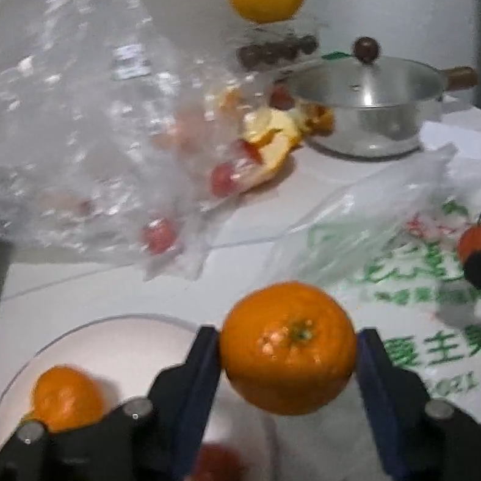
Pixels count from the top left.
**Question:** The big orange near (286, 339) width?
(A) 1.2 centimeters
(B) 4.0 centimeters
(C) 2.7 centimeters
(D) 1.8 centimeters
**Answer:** (B)

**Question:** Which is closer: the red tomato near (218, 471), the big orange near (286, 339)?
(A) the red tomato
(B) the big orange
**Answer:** (B)

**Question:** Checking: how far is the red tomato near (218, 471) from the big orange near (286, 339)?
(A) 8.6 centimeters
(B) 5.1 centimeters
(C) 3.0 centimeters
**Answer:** (A)

